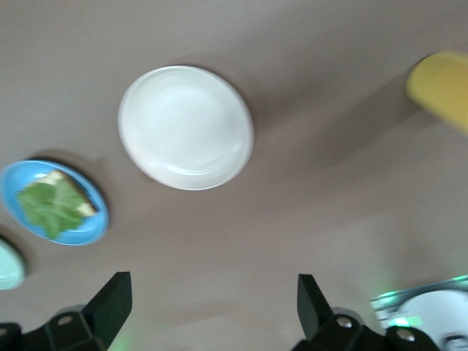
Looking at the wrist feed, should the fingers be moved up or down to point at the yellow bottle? up
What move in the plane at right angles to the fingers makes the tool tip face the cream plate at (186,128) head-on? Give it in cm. 6.4 cm to the left, 10.2 cm up
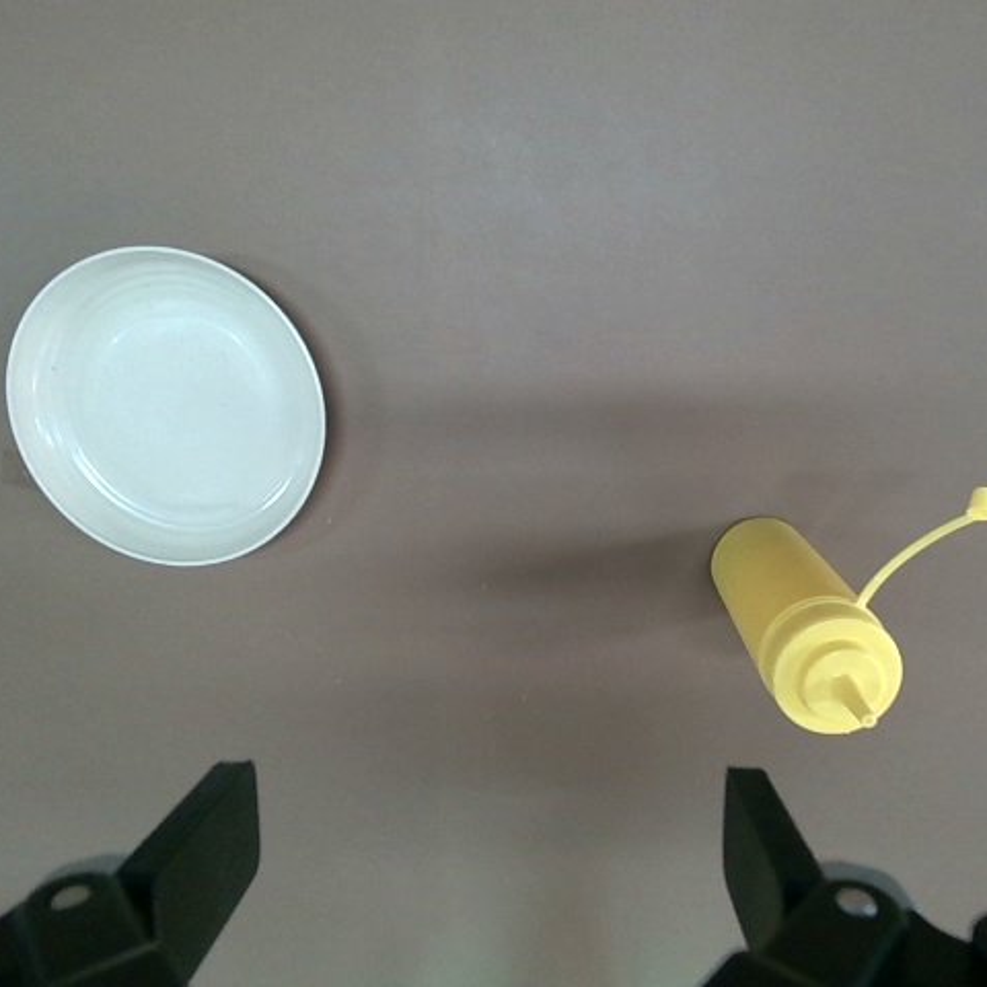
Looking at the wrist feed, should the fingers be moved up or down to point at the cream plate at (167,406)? up
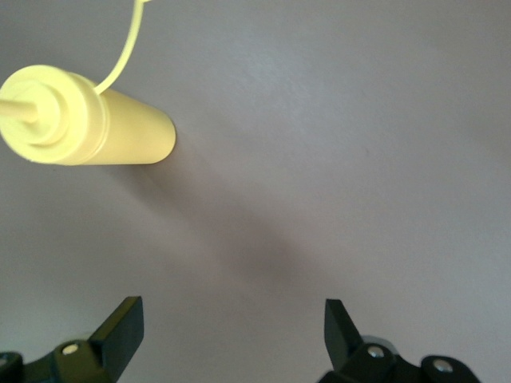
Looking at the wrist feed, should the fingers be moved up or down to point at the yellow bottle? up
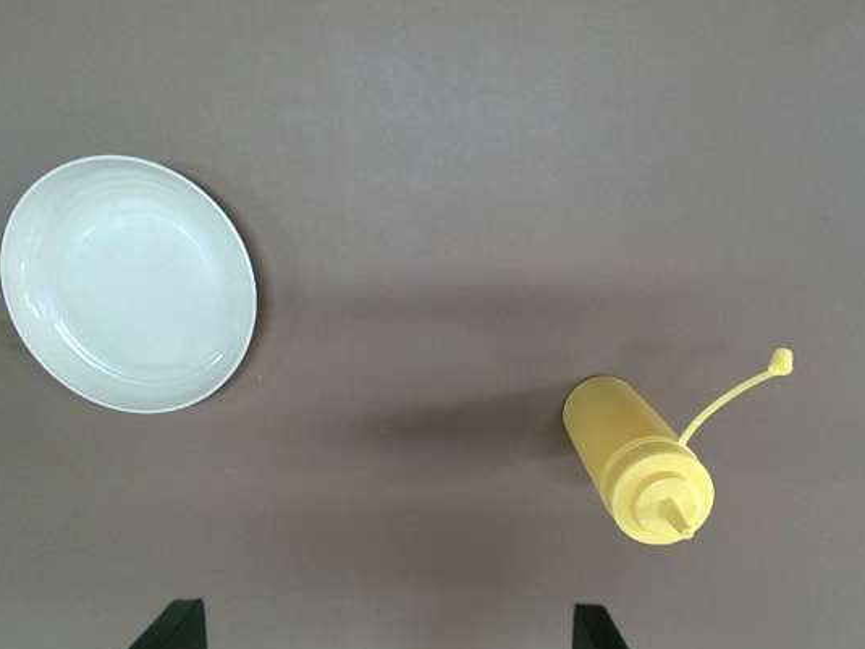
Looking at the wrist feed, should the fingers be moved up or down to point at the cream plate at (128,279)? up
